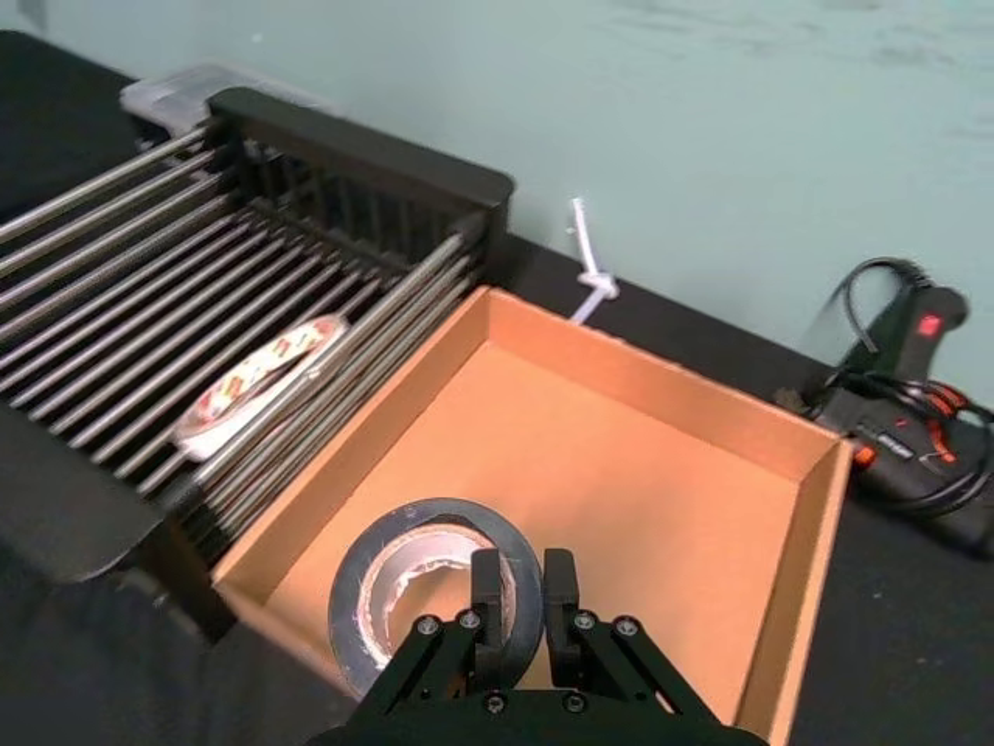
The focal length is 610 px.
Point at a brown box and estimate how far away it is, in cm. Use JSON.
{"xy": [691, 496], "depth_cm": 30.2}
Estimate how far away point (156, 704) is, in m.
0.231
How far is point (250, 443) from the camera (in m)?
0.222
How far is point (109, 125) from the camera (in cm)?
53.9
